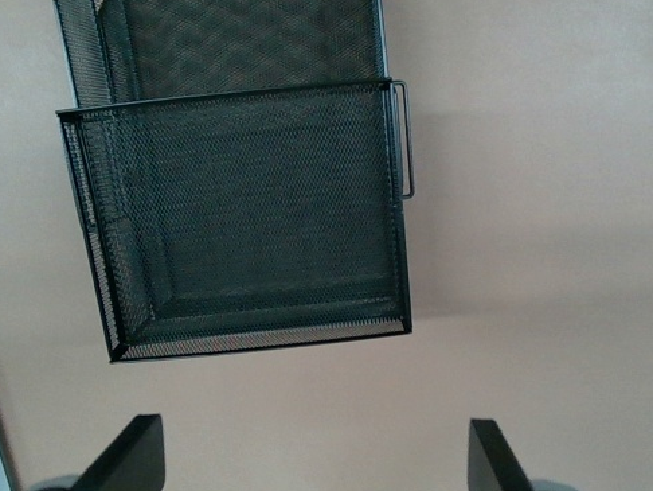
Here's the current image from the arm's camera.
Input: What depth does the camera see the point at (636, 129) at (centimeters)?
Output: 51.9 cm
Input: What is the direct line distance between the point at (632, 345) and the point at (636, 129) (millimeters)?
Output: 241 mm
